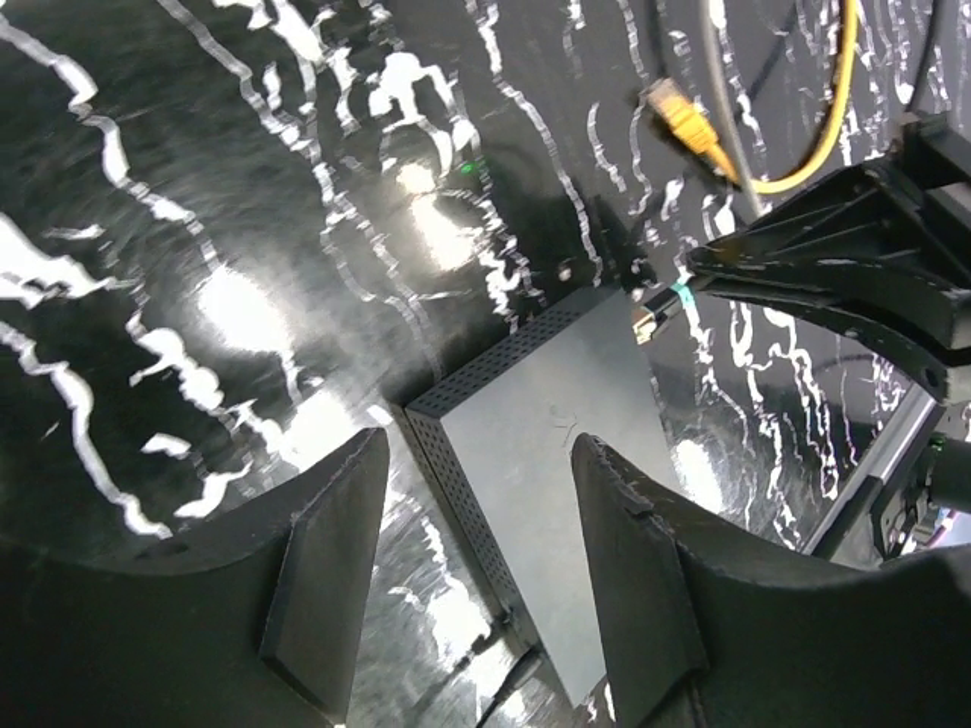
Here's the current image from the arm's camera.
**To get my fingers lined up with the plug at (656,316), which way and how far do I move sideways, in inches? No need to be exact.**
Right 3 in.

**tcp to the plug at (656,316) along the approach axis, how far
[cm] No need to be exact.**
11 cm.

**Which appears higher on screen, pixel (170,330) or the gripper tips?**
Pixel (170,330).

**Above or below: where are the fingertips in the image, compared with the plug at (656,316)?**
Below.

